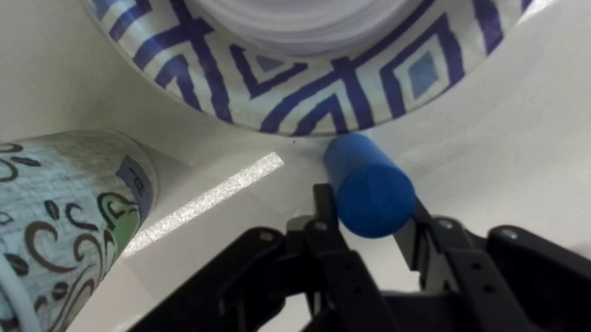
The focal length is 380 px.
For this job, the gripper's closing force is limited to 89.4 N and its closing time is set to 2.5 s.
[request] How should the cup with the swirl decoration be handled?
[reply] Gently, without squeezing it.
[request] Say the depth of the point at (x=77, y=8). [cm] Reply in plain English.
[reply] Its depth is about 18.7 cm.
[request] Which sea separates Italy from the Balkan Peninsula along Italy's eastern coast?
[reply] The Adriatic Sea
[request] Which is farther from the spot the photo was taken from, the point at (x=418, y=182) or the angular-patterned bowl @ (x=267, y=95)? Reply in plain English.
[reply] The point at (x=418, y=182) is the more distant one.
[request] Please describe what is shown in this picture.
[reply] A black gripper is positioned at a blue cylindrical object on a pale surface, with a geometrically patterned round dish and a decorated cup nearby.
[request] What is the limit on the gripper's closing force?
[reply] The closing force is limited to 89.4 N.
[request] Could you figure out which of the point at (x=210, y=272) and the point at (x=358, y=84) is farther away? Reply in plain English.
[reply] The point at (x=358, y=84) is the more distant one.
